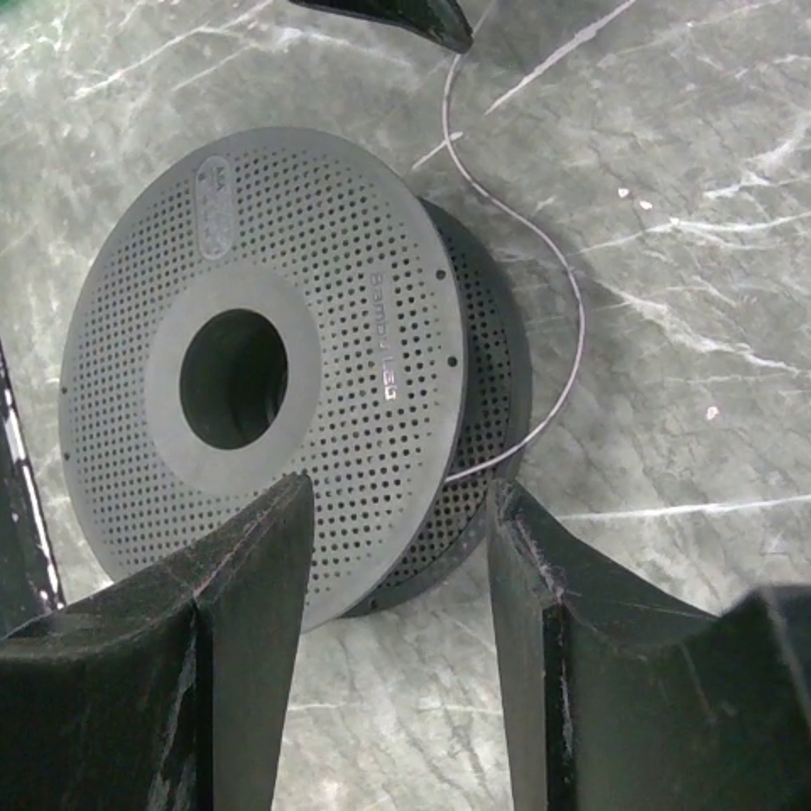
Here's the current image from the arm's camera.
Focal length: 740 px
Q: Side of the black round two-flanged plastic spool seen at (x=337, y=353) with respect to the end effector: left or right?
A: Left.
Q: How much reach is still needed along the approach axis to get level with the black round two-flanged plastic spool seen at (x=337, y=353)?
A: About 9.9 cm.
